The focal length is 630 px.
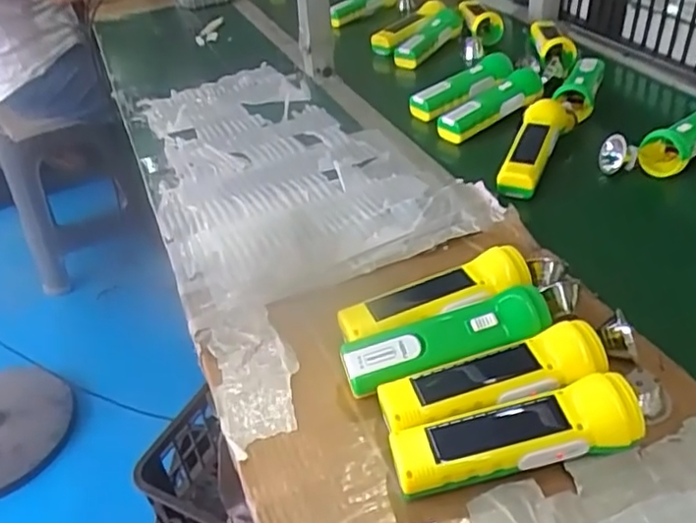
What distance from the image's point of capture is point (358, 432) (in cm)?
46.7

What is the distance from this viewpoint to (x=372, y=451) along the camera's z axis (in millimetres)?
453

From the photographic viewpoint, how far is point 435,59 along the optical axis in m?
1.076

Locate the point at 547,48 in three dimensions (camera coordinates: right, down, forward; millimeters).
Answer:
(312, -334, 993)

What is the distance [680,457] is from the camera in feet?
1.399

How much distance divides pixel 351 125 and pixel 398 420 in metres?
0.531

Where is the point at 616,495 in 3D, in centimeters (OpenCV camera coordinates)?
(17.4, 15.2, 41.0)

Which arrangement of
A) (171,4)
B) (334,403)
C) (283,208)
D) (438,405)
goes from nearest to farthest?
(438,405)
(334,403)
(283,208)
(171,4)

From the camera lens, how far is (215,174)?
2.601 ft

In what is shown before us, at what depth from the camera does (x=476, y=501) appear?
0.414m

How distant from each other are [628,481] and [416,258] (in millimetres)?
282

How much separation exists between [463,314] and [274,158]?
417 mm

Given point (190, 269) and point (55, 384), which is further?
point (55, 384)

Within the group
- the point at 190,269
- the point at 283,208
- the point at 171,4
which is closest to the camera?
the point at 190,269

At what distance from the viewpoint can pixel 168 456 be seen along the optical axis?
917mm

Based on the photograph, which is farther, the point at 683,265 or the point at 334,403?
the point at 683,265

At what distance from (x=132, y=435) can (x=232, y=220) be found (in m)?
0.919

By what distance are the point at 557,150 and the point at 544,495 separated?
533 mm

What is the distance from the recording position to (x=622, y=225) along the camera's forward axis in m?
0.763

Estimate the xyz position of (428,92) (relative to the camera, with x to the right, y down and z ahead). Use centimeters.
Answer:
(11.4, -24.0, 90.1)

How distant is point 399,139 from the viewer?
0.805 m

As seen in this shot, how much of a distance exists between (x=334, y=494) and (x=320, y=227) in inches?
12.85

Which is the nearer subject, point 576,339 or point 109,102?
point 576,339
